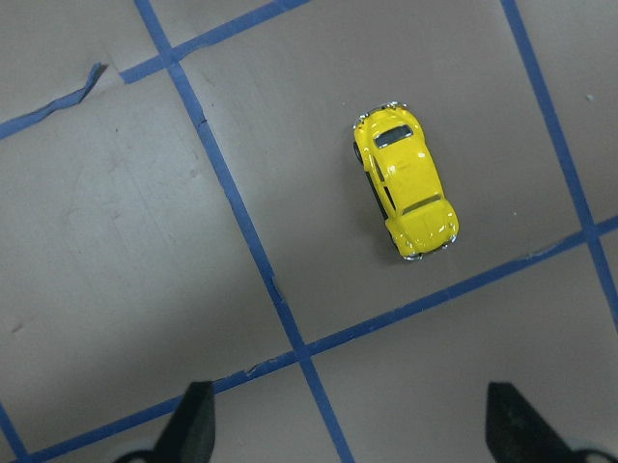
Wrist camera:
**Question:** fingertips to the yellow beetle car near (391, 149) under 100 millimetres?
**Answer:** no

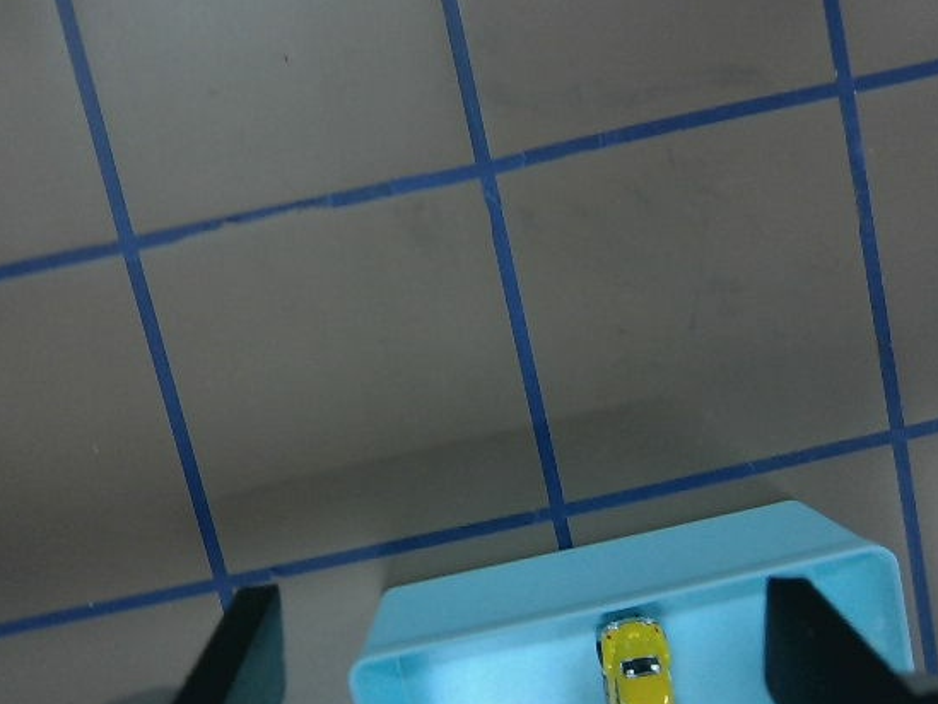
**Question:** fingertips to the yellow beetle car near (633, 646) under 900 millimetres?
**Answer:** yes

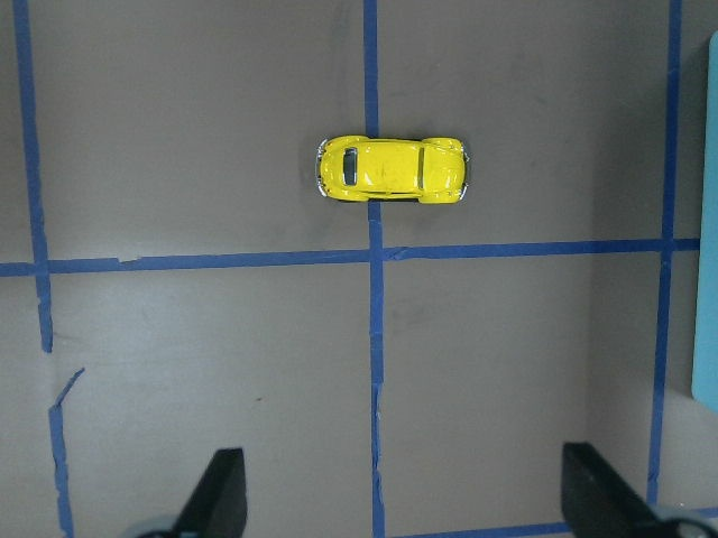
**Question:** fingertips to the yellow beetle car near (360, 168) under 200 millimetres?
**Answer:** no

